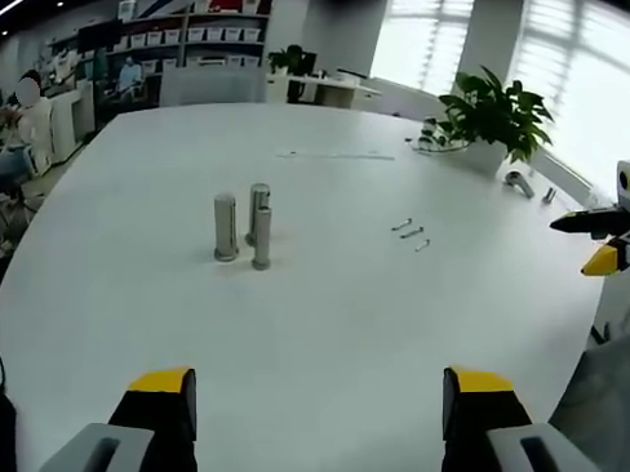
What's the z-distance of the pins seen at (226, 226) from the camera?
That's 24.3 cm.
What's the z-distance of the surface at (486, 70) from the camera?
That's 65.0 cm.
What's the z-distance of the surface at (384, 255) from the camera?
That's 31.3 cm.
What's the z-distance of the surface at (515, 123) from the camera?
That's 65.0 cm.
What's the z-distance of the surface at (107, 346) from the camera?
That's 15.8 cm.
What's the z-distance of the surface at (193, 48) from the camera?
That's 355.7 cm.
